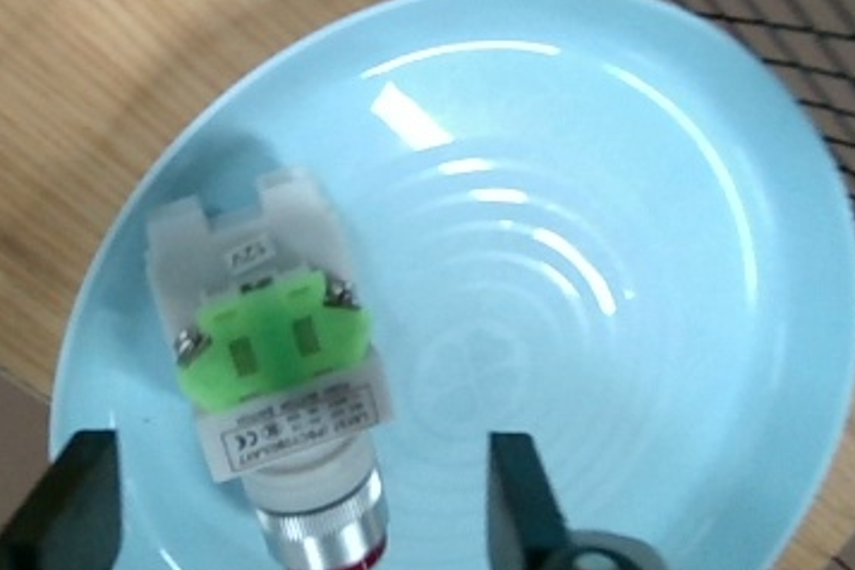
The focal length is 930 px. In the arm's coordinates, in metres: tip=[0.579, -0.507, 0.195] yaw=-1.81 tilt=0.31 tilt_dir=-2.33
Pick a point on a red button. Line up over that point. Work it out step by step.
Red button: pixel (269, 372)
Going straight down, the gripper lands at: (294, 488)
Gap right in the picture ≈ -0.004 m
Gap up in the picture ≈ 0.023 m
Picture right, in the arm's axes = (cos(yaw), sin(yaw)) = (cos(-1.81), sin(-1.81)) = (-0.237, -0.972)
Picture up, in the arm's axes = (-sin(yaw), cos(yaw)) = (0.972, -0.237)
Move = gap right × picture right + gap up × picture up = -0.004 × (-0.237, -0.972) + 0.023 × (0.972, -0.237) = (0.023, -0.002) m
New position = tip + move = (0.579, -0.507) + (0.023, -0.002) = (0.602, -0.509) m
Length of the move = √(0.023² + (-0.002)²) = 0.023 m
Lined up before the move (within 0.02 m)? 0.023 ≥ 0.02, so no
